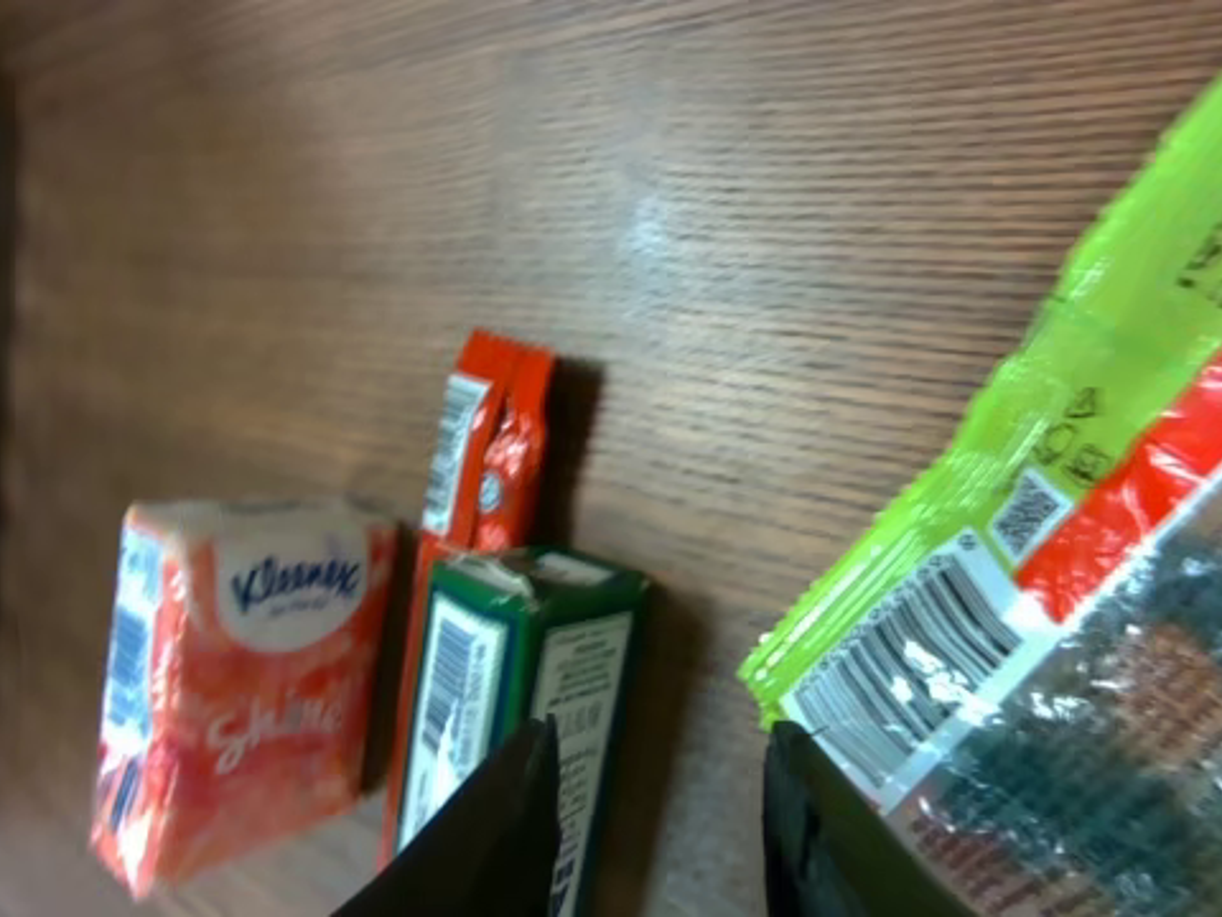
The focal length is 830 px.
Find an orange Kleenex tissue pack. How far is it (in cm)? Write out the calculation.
Location: (250, 599)
Endpoints: (222, 859), (263, 502)
Apparent size = sqrt((263 - 222)^2 + (859 - 502)^2) = 359 px
Physical size ≈ 7.3 cm
Distance = focal length * physical size / apparent size = 830 * 7.3 / 359 = 16.9 cm
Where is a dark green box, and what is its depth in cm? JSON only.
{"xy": [540, 607], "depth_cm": 13.2}
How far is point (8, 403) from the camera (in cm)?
30.9
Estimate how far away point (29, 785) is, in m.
0.302
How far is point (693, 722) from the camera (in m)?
0.152
